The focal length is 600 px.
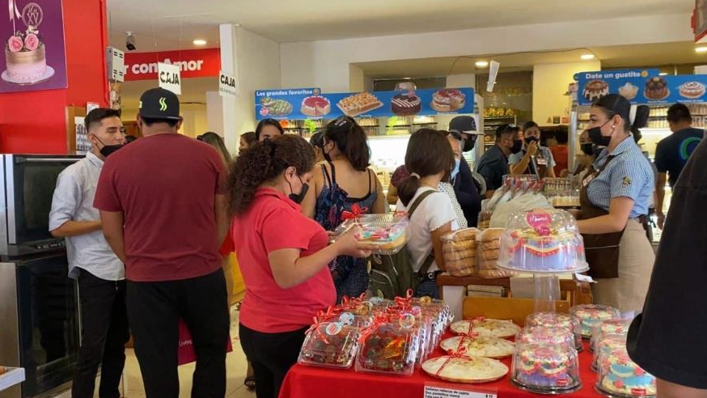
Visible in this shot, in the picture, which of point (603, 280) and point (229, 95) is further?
point (229, 95)

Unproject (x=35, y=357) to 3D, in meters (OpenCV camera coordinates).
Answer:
(-1.80, 0.90, 3.43)

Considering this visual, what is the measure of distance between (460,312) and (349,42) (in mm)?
7983

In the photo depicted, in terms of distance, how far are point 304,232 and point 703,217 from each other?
1.42 m

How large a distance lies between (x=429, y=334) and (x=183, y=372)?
291 cm

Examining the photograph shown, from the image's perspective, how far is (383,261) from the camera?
2762 millimetres

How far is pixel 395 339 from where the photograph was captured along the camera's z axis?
6.39 feet

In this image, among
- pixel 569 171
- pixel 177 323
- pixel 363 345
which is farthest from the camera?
pixel 569 171

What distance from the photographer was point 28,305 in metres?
3.37

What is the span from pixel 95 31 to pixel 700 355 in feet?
15.5

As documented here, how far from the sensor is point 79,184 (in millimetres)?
3323

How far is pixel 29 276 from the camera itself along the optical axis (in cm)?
338

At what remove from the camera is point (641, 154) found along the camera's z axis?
3068 millimetres

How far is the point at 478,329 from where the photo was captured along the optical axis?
2.29m

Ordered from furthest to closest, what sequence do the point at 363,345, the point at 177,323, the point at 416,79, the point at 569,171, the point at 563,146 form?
the point at 416,79, the point at 563,146, the point at 569,171, the point at 177,323, the point at 363,345

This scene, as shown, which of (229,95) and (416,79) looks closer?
(229,95)

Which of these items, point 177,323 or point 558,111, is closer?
point 177,323

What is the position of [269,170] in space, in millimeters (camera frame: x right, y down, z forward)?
(-311, -107, 2234)

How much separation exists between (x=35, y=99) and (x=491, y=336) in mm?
3696

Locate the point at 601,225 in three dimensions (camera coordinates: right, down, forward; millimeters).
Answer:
(1217, 129, 2927)

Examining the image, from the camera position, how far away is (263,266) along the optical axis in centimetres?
217

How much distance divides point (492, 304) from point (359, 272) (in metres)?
0.77

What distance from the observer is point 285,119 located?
9.06 metres
